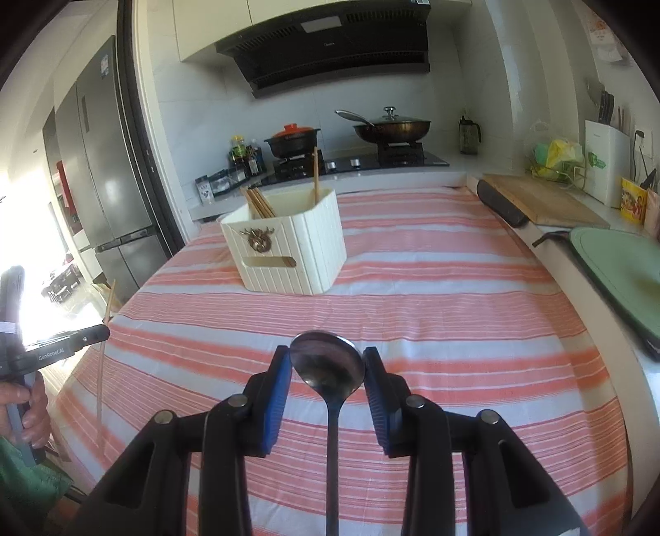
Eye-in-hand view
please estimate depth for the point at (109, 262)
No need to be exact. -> Approx. 116 centimetres.
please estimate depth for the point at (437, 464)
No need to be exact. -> Approx. 5 centimetres.
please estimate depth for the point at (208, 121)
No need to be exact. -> Approx. 95 centimetres.
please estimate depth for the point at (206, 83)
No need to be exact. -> Approx. 87 centimetres.
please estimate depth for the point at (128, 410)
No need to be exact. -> Approx. 23 centimetres.
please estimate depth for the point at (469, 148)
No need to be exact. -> Approx. 94 centimetres.
